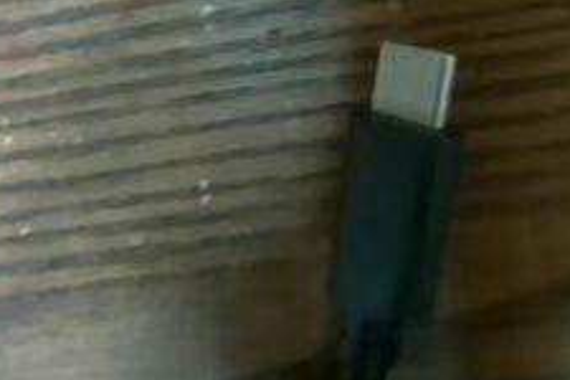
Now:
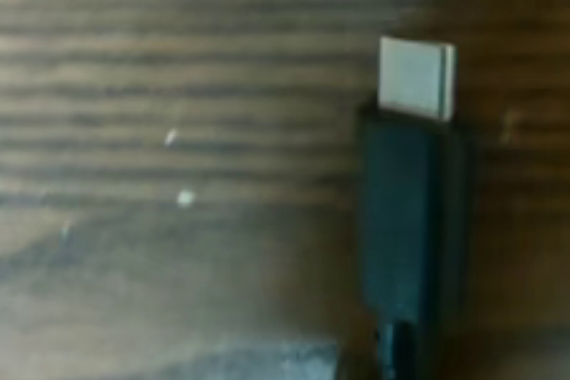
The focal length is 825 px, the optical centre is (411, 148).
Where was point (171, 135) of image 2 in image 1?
out of view
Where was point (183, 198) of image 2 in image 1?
out of view
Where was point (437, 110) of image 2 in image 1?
moved
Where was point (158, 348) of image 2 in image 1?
out of view
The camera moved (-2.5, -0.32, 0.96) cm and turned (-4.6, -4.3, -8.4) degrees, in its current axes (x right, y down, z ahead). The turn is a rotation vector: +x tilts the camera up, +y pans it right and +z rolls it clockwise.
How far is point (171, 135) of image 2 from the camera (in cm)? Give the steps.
Match in image 1: out of view, so can't triangulate
Estimated depth ≈ 8.8 cm
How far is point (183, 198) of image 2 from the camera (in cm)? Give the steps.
Match in image 1: out of view, so can't triangulate
Estimated depth ≈ 9.1 cm
